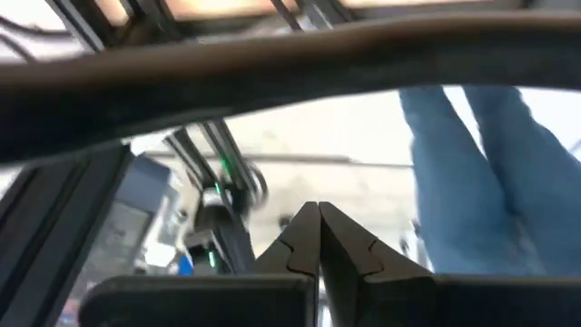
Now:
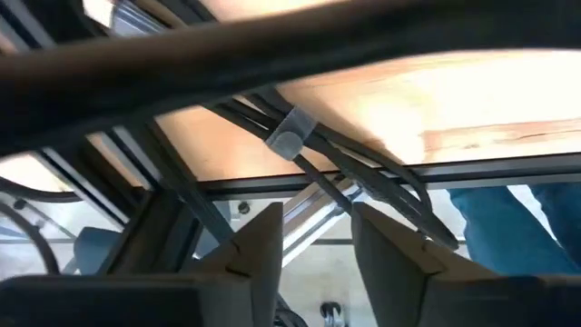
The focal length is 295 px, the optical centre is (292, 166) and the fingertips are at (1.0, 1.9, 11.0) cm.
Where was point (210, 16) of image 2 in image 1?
out of view
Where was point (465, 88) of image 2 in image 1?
out of view
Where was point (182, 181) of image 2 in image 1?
[162, 15]
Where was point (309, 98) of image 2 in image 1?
out of view
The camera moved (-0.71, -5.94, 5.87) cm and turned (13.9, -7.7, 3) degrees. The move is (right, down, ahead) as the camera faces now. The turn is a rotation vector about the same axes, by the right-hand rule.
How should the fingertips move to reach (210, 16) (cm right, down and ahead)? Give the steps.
Same point in image 1: out of view, so can't triangulate
Depth ≈ 11.9 cm
Right of the camera = (x - centre x) * depth / focal length = (210 - 292) * 11.9 / 295 = -3.3 cm
Down from the camera = (y - centre y) * depth / focal length = (16 - 166) * 11.9 / 295 = -6.1 cm
From the fingertips = (right, down, depth) - fingertips = (-3.3, -6.1, 11.9) - (1.0, 1.9, 11.0) = (-4.3, -8.0, 0.9) cm
Would closing now pinch that exact spot? no
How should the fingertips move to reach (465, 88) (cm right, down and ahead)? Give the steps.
Same point in image 1: out of view, so can't triangulate
Depth ≈ 12.6 cm
Right of the camera = (x - centre x) * depth / focal length = (465 - 292) * 12.6 / 295 = 7.4 cm
Down from the camera = (y - centre y) * depth / focal length = (88 - 166) * 12.6 / 295 = -3.3 cm
From the fingertips = (right, down, depth) - fingertips = (7.4, -3.3, 12.6) - (1.0, 1.9, 11.0) = (6.4, -5.2, 1.6) cm
Would closing now pinch that exact spot? no
